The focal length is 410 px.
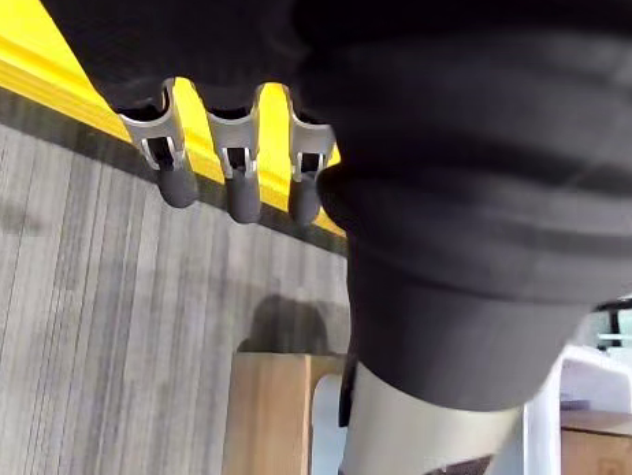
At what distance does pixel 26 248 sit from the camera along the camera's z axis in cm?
53.1

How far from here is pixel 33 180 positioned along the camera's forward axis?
21.71 inches

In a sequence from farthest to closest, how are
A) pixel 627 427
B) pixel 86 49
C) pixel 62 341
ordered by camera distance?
1. pixel 62 341
2. pixel 627 427
3. pixel 86 49

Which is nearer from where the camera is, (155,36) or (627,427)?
(155,36)

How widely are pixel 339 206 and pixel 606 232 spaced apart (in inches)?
1.51

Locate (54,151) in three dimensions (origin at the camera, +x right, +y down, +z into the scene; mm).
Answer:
(-350, -113, 573)

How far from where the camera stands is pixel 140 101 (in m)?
0.115

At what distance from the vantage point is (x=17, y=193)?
0.535 meters

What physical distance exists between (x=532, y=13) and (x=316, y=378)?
2.058ft

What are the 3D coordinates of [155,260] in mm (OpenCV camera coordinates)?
(-247, 37, 639)

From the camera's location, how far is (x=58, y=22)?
0.078 metres

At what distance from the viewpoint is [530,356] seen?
6.6 centimetres

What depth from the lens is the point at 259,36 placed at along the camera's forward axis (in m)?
0.069

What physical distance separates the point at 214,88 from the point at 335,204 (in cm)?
4.9

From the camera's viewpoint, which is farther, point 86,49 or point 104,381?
point 104,381

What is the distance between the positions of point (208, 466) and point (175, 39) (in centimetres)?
70.1

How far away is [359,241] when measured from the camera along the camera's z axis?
0.067 metres

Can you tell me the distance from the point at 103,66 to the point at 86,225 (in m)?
0.567

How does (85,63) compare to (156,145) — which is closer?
(85,63)

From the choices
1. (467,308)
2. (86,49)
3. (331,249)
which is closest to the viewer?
(467,308)

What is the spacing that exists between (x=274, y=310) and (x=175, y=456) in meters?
0.289

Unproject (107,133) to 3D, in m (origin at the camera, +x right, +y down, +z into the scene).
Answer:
(-0.304, -0.149, 0.625)

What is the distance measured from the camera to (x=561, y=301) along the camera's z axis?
6.1 cm
